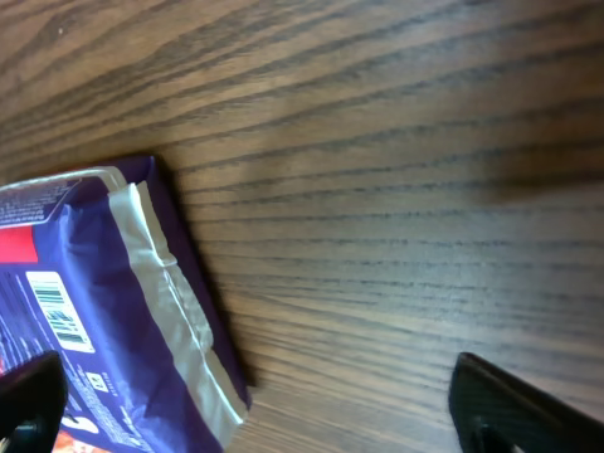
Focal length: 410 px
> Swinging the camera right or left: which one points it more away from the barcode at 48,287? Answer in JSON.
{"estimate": "right"}
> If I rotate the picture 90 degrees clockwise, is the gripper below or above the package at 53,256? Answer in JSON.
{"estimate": "below"}
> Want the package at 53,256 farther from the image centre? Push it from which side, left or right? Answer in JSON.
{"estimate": "right"}
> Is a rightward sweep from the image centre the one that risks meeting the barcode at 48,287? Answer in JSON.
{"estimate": "no"}
